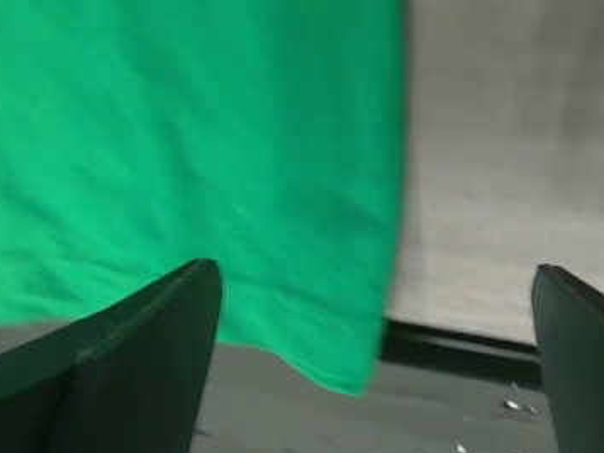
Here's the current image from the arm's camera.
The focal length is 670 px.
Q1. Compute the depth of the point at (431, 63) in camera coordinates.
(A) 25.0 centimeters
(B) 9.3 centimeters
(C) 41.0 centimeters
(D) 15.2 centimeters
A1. (D) 15.2 centimeters

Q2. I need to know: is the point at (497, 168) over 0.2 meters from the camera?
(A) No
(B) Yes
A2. (A) No

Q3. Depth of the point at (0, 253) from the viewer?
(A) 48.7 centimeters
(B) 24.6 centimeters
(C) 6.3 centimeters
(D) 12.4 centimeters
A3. (B) 24.6 centimeters

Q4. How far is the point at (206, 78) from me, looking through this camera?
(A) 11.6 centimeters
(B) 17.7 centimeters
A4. (B) 17.7 centimeters

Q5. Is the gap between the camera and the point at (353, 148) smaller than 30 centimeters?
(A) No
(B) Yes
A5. (B) Yes

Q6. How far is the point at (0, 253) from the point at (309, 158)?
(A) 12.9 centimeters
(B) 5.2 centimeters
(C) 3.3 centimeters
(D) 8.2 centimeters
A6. (A) 12.9 centimeters

